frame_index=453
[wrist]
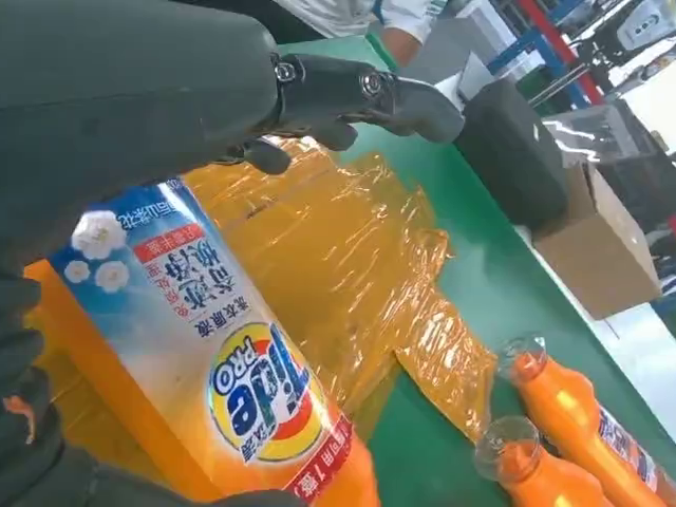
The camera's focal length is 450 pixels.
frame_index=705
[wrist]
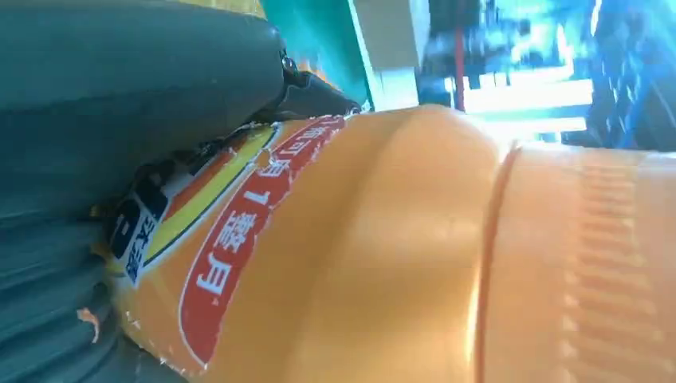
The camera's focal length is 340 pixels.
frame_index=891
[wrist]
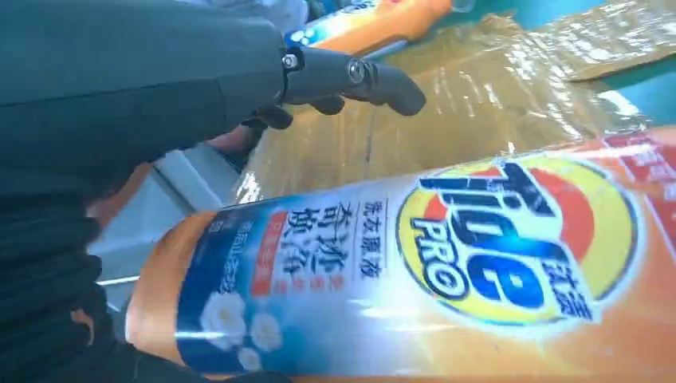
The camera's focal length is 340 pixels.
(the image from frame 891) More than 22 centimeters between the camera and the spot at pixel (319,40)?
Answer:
Yes.
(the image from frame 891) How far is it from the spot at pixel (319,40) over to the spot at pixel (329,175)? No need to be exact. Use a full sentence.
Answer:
Going straight from the spot at pixel (319,40) to the spot at pixel (329,175) covers 24 centimeters.
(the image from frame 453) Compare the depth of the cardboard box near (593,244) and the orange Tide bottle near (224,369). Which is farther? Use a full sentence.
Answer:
For the cardboard box near (593,244) versus the orange Tide bottle near (224,369), the deeper object is the cardboard box.
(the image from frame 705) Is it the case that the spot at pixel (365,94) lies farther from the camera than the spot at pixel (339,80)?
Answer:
Yes.
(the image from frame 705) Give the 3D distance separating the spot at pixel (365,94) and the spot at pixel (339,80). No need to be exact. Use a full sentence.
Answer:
From the spot at pixel (365,94) to the spot at pixel (339,80) it is 15 centimeters.
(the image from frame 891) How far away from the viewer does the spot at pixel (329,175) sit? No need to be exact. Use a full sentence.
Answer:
The spot at pixel (329,175) has a depth from the camera of 29 centimeters.
